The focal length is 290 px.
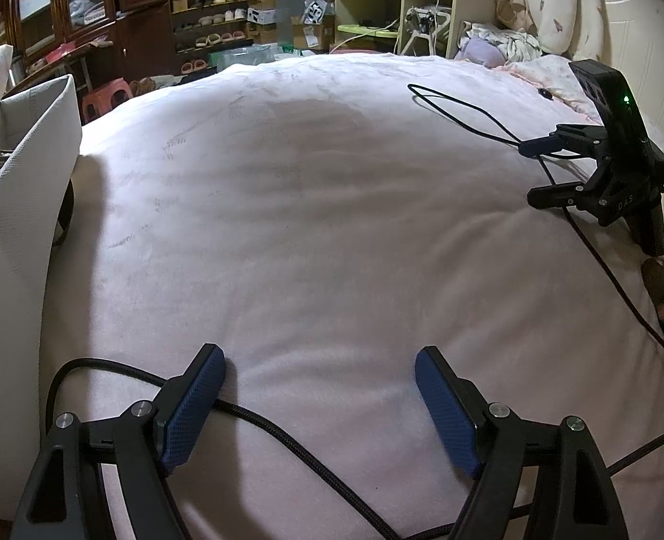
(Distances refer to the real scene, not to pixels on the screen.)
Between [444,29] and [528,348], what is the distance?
131.1 cm

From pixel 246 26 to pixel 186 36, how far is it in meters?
0.63

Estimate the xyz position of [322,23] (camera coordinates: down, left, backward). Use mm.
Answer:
(-1535, 39, -1374)

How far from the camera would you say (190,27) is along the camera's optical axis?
74.13 inches

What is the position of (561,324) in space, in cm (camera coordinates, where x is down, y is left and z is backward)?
(2.9, -12.2, -12.0)

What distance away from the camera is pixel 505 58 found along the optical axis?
2.394 feet

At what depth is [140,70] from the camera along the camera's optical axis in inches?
69.83

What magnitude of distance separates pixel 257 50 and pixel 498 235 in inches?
65.46

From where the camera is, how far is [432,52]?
95.6cm

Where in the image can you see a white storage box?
[4, 242]

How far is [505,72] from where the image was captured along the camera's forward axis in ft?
2.35

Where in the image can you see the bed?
(314,214)

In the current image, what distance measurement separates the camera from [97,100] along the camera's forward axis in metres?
1.24

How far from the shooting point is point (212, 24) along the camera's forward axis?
1.98 meters

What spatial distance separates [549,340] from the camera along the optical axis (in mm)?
116

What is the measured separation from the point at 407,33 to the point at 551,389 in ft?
4.97
